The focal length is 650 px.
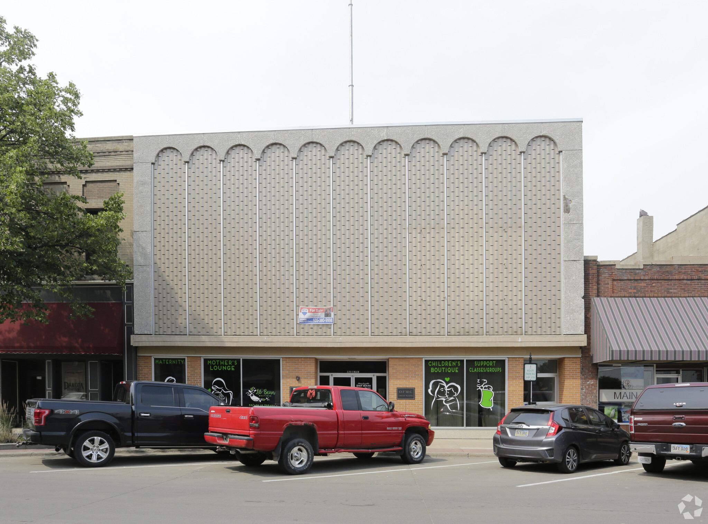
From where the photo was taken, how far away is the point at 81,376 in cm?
2308

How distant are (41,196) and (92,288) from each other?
447cm

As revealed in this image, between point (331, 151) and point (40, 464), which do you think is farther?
point (331, 151)

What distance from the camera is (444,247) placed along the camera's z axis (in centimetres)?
2117

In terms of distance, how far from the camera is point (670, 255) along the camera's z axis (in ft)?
106

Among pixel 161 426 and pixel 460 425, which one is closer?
pixel 161 426

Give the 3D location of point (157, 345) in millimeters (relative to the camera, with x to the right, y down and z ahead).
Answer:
(-6578, 2799, 21656)

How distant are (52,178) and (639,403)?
798 inches

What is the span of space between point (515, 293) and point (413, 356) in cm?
390

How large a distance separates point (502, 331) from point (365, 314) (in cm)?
445

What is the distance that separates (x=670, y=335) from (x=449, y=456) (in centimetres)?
810

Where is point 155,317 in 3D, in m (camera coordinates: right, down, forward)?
(-6.77, 1.89, 22.00)

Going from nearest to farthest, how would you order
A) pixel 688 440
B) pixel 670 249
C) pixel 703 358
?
pixel 688 440 → pixel 703 358 → pixel 670 249

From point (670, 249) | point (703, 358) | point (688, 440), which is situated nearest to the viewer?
point (688, 440)

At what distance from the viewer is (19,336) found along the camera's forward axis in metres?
21.6

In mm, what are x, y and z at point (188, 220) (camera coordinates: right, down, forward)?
(-5679, -1430, 22172)

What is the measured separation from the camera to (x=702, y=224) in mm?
28234

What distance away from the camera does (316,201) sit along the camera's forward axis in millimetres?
21750

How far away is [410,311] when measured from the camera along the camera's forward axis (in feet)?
69.2

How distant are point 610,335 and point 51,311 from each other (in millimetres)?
18002

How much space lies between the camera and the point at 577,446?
13.8 m

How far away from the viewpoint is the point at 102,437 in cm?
1362

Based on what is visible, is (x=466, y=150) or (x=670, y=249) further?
(x=670, y=249)
